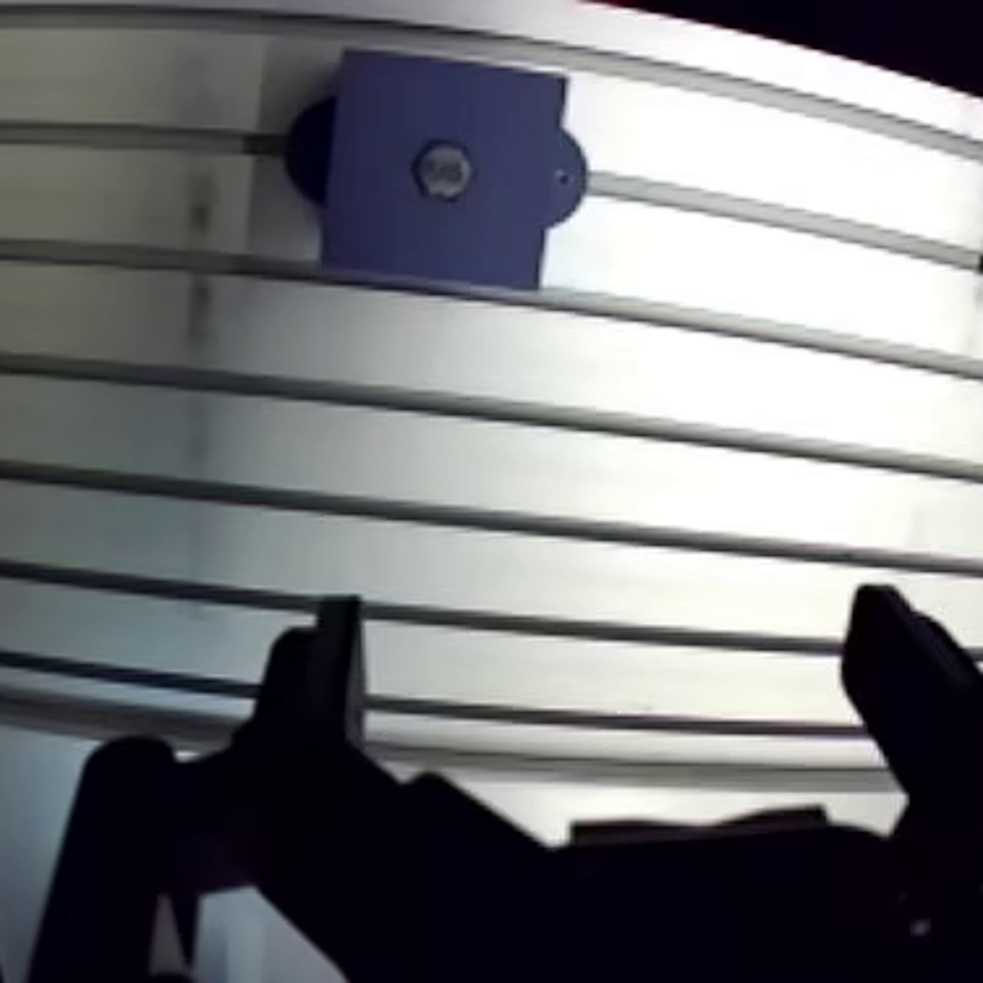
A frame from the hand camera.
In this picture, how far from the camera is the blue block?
The camera is 32.2 centimeters from the blue block.

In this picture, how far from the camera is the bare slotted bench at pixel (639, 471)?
The camera is 43.3 centimeters from the bare slotted bench.

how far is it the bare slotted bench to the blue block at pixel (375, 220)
17.5 centimeters

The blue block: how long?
It comes to about 11.9 centimeters.

